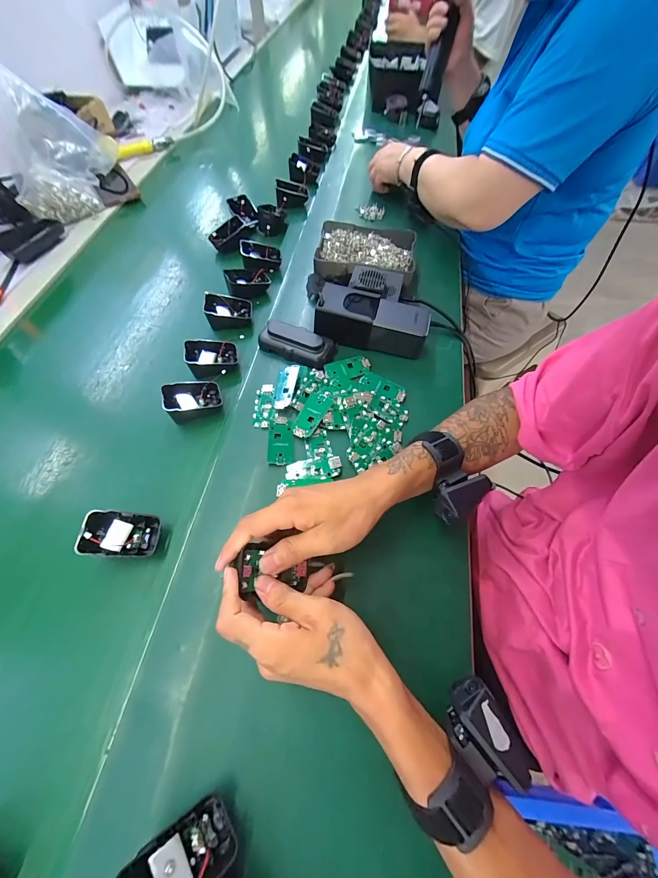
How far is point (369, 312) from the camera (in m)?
0.46
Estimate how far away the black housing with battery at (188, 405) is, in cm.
42.6
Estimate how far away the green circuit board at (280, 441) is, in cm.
40.6
